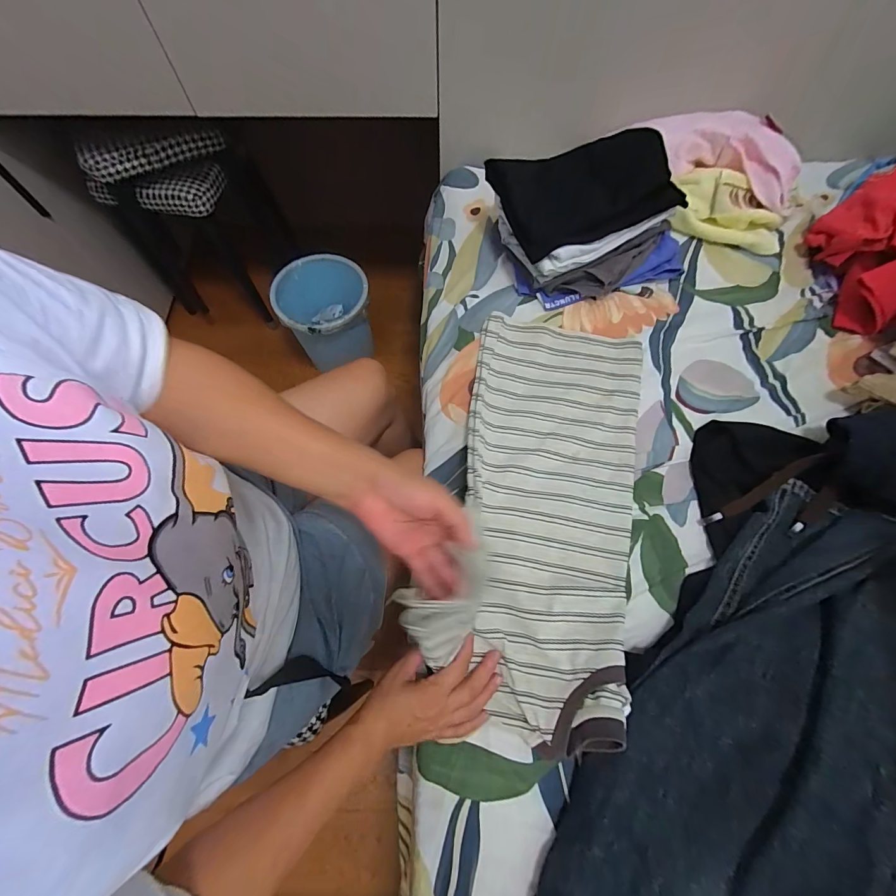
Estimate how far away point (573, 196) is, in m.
0.546
